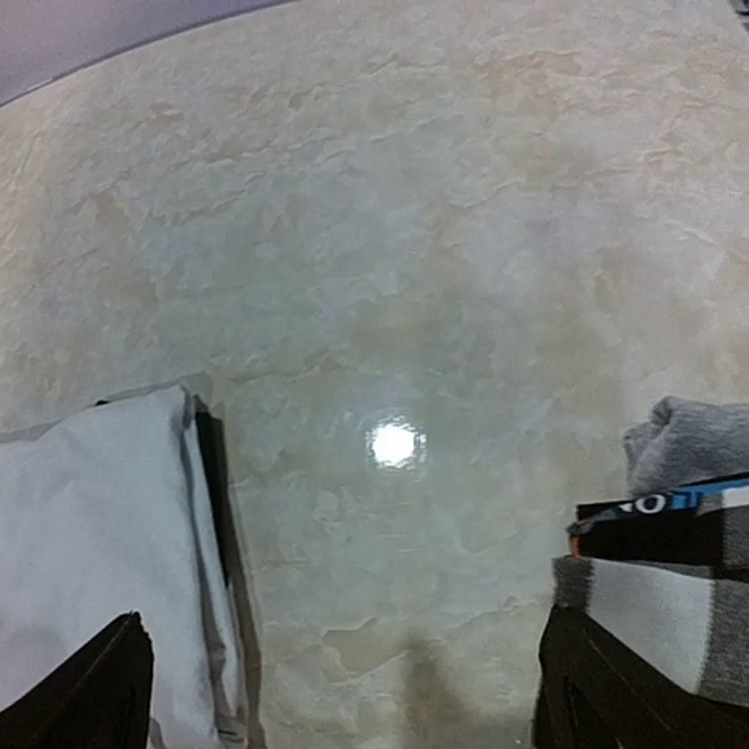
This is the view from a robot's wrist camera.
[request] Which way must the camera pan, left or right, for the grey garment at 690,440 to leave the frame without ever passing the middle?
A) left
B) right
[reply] A
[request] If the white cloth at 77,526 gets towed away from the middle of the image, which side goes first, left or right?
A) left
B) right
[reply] A
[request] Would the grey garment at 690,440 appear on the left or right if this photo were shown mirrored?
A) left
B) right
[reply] A
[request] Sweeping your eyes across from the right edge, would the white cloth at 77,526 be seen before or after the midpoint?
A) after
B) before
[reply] A
